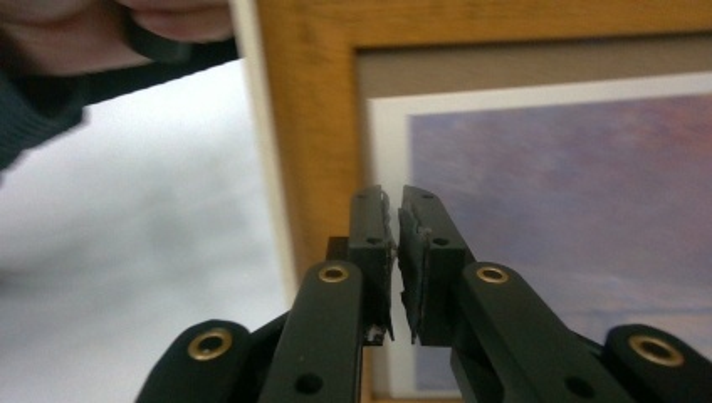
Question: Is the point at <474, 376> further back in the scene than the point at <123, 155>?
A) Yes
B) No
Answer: B

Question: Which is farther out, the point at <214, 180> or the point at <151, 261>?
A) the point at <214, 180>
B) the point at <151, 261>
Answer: A

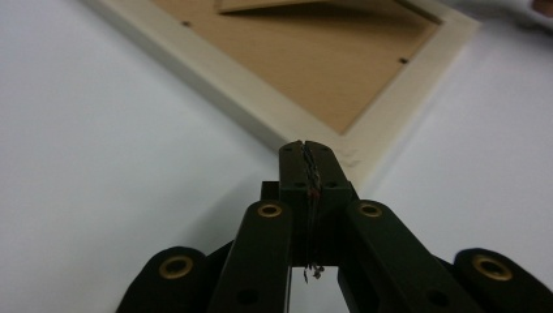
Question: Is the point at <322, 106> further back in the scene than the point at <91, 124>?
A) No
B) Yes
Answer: B

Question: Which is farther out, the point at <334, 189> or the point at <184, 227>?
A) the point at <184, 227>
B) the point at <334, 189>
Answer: A

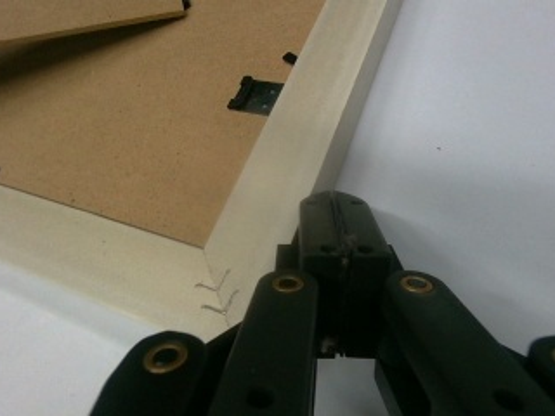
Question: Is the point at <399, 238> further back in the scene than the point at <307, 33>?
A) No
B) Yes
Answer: A

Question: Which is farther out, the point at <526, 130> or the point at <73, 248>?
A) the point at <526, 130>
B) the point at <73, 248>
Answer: B

